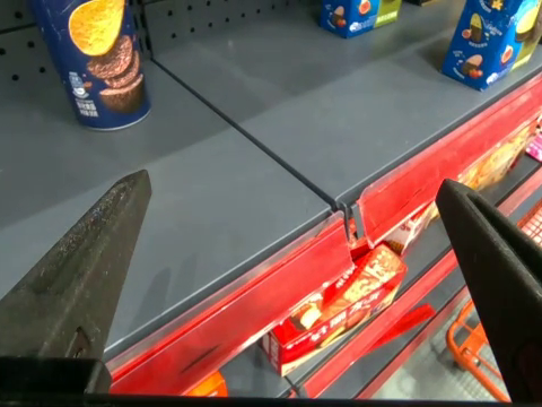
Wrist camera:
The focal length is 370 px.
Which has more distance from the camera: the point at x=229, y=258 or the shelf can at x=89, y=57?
The shelf can at x=89, y=57 is the more distant one.
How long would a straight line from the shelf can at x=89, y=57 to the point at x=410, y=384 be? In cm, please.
My estimate is 110.4 cm.
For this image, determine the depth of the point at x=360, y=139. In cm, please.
29.5 cm from the camera.
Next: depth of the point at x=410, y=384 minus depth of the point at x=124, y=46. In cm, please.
Around 76.1 cm deeper.
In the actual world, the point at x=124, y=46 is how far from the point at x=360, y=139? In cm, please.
It comes to 18.8 cm.
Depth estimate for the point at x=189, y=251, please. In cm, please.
It's about 21.8 cm away.
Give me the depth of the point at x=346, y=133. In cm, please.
Estimated at 29.8 cm.
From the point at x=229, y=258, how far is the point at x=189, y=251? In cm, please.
Roughly 2.5 cm in a straight line.
